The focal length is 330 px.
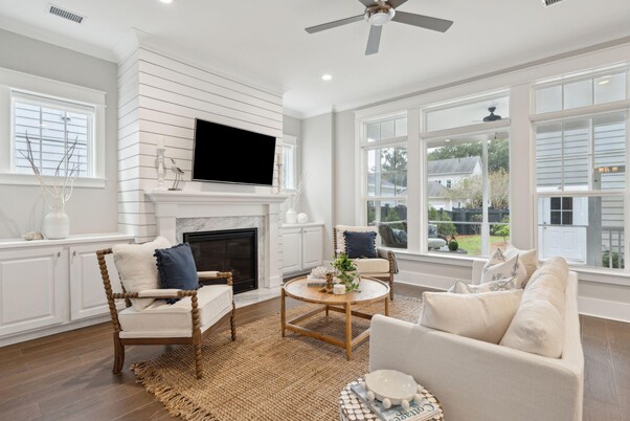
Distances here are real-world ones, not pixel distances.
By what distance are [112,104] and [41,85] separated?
65cm

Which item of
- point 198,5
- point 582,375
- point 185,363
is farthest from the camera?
point 198,5

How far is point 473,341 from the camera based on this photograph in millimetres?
1336

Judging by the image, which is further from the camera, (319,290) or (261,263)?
(261,263)

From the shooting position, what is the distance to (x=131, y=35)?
11.1 feet

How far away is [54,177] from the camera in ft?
11.1

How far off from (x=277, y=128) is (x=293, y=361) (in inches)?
132

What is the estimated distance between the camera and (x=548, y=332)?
1.23 m

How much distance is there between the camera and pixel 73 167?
11.6ft

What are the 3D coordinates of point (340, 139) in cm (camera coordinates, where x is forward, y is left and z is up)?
(598, -46, 127)

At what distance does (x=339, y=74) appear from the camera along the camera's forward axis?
457cm

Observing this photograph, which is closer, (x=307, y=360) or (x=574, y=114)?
(x=307, y=360)

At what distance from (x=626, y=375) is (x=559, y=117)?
2791mm

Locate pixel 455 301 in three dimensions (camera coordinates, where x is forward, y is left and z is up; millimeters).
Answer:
(1482, -629, -406)

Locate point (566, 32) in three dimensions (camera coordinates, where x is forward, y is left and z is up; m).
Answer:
(3.55, -2.65, 1.87)

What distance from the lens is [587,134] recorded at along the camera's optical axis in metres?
3.81

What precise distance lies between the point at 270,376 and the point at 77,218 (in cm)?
279

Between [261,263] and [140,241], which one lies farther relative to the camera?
[261,263]

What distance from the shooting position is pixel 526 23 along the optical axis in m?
3.35

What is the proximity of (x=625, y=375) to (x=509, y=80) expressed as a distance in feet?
11.0

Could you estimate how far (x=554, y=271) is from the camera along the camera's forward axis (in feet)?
6.40

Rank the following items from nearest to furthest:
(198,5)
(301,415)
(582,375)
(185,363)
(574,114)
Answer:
(582,375)
(301,415)
(185,363)
(198,5)
(574,114)

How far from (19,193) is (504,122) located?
5.52 m
